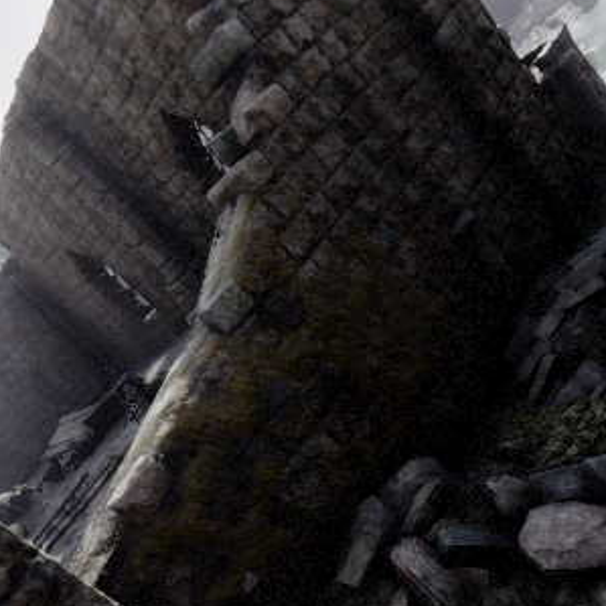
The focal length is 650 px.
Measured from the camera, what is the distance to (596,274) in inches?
333

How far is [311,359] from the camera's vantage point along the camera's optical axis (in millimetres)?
7274

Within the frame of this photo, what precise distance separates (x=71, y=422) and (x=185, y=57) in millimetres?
10465

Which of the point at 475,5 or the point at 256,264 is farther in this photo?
the point at 475,5

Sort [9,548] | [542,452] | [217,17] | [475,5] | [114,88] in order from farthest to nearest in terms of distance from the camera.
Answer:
[114,88] > [475,5] > [217,17] > [542,452] > [9,548]

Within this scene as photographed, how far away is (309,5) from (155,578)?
23.2 ft

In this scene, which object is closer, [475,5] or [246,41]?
[246,41]

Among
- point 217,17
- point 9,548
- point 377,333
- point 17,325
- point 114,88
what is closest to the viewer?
point 9,548

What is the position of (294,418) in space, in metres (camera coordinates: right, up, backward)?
(-0.08, -1.29, -6.98)

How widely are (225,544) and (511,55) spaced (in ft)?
27.9

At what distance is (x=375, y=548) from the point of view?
602 cm

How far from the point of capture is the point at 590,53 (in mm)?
29800

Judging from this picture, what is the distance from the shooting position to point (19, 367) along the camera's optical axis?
79.9ft

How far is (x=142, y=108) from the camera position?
14.6 meters

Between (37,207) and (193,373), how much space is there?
1506cm

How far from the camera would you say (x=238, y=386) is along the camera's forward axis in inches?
264

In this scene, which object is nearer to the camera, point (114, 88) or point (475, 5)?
point (475, 5)

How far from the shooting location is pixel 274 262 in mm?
7439

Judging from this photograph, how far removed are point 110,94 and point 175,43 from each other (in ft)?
8.79

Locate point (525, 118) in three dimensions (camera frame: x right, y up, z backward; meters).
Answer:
(3.49, 2.78, -10.29)

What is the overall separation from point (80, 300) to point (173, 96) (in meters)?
11.7

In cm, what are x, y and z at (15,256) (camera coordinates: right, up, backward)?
(-978, 139, -2348)

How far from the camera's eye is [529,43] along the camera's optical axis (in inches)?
1359
